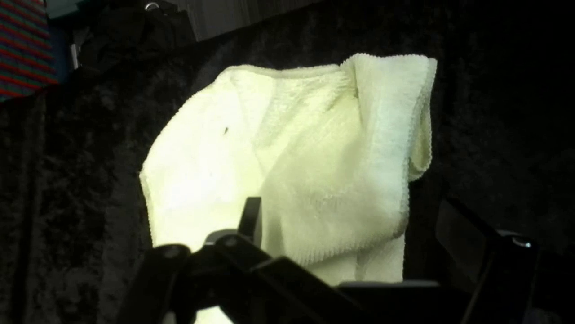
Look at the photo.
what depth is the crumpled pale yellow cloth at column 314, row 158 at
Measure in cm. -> ~18.6 cm
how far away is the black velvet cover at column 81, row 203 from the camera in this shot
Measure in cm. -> ~26.6 cm
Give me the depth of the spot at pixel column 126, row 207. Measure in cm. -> ~25.9 cm
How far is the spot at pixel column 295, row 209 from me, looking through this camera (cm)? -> ~18.0 cm
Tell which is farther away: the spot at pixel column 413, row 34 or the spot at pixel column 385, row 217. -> the spot at pixel column 413, row 34
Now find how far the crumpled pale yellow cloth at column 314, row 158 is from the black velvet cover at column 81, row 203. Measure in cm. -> ~20.2 cm
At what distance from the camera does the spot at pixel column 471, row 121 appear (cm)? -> ~22.3 cm
